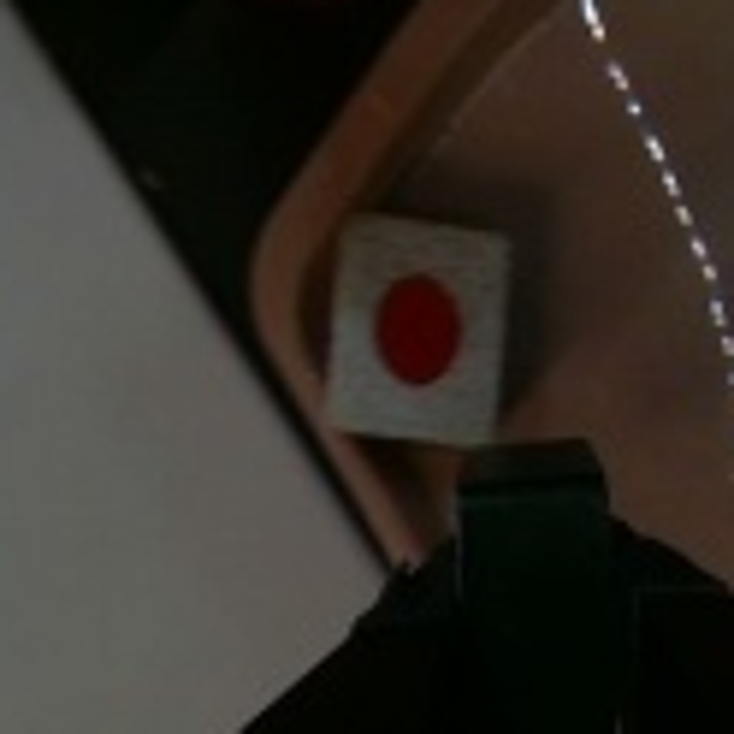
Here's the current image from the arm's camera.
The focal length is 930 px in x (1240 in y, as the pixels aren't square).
Estimate how far from the lens the spot at pixel (470, 269) is. (Unit: centimetres)
Answer: 20.1
What's the camera's distance to the spot at pixel (239, 44) in centimetres?
Answer: 23.4
Is it more than 30 cm from the camera to the spot at pixel (671, 529)? (Y/N)
Answer: N
Please give distance of the spot at pixel (470, 269) from the spot at pixel (239, 44). (Unit: centimetres)
Answer: 7.5
Would you say the spot at pixel (275, 411) lies more than 40 cm from where the camera is? (Y/N)
Answer: N
distance camera the spot at pixel (233, 411)
(Unit: centimetres)
Answer: 23.5
How far from the camera would you say the spot at pixel (97, 50) is in centimetres?
Answer: 24.1
Compute the depth of the spot at pixel (121, 227) in camera coordinates. (Unit: centimetres)
Answer: 24.0
